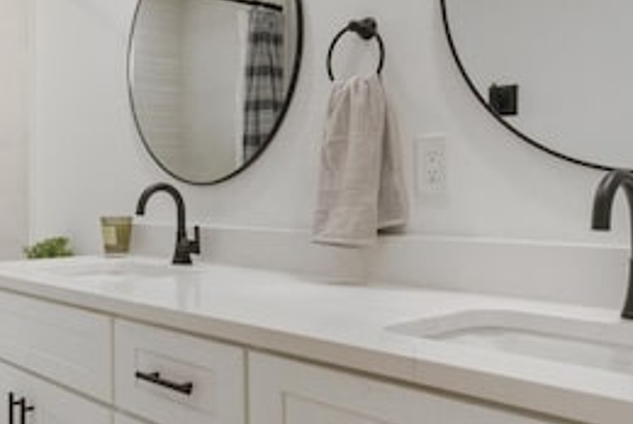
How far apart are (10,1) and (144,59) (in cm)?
118

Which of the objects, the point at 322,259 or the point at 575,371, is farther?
the point at 322,259

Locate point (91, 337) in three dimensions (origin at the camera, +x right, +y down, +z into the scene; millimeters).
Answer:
(-478, 262, 1505)

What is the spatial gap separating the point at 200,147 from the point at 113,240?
1.50 ft

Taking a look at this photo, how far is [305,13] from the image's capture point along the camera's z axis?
1831 millimetres

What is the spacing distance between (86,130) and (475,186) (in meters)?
1.60

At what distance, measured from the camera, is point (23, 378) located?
1747 millimetres

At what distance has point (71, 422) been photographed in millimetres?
1563

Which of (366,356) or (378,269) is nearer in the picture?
(366,356)

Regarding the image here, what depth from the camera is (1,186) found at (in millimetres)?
3183

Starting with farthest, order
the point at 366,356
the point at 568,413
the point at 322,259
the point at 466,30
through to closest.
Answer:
the point at 322,259 > the point at 466,30 > the point at 366,356 > the point at 568,413

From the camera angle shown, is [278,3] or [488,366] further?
[278,3]

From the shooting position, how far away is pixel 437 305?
137 centimetres

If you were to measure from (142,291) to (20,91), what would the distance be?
188cm

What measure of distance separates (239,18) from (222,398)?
46.4 inches

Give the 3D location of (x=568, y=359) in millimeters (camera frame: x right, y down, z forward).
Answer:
(391, 230, 1264)

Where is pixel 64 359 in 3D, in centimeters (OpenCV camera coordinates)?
(-56, 33, 159)

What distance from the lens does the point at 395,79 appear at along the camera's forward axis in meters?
1.65

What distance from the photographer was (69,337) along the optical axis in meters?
1.57

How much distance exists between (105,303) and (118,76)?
122cm

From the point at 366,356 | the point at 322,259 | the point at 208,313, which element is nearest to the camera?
the point at 366,356

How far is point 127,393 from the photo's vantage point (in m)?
1.41

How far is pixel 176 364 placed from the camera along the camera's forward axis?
4.23 ft
